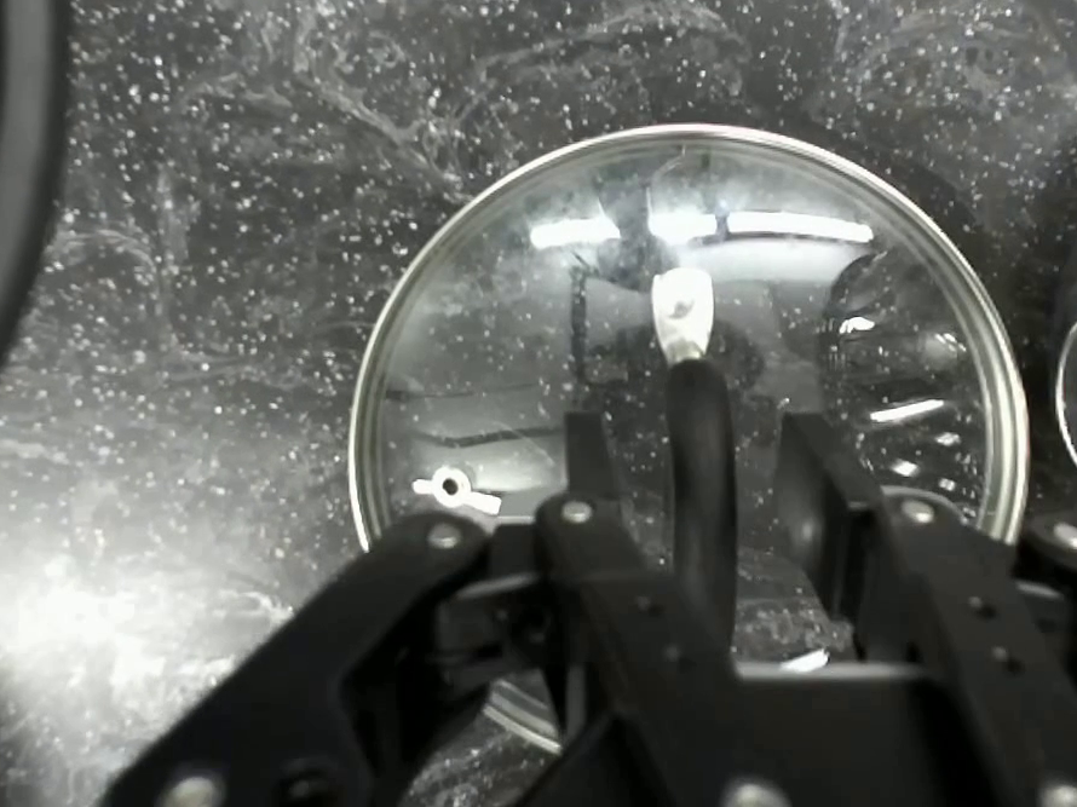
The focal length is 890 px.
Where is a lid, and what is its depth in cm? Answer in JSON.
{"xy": [857, 336], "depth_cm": 22.6}
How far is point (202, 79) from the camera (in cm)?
23.0
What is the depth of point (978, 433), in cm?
22.7
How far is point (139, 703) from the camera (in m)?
0.26
